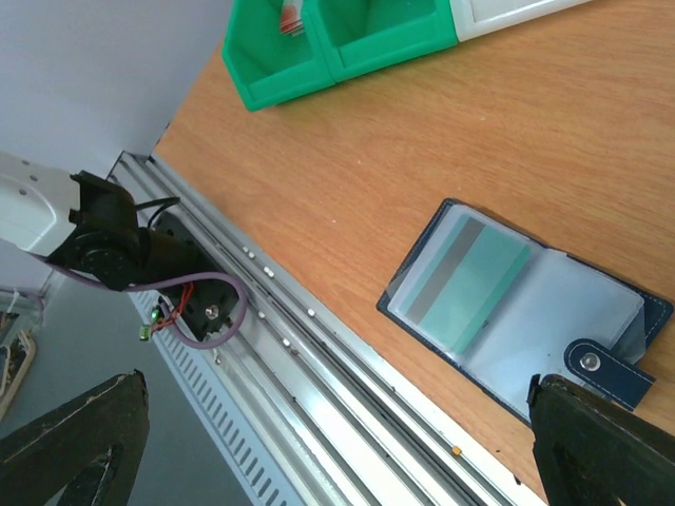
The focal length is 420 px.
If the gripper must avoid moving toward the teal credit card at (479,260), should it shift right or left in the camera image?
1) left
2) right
1
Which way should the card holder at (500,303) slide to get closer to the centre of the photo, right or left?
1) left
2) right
1
